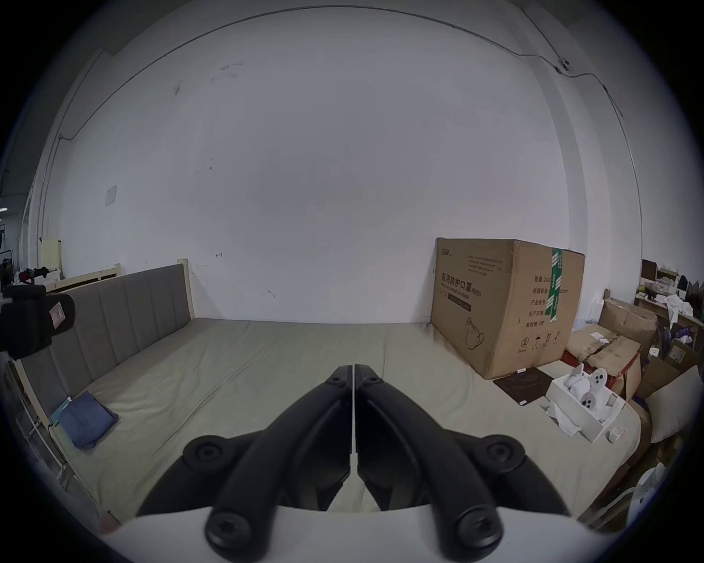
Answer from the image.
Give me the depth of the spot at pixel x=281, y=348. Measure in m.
0.829
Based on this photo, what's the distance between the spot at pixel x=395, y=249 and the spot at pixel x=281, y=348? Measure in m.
0.759
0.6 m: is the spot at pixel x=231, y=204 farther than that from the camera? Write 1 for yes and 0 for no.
1
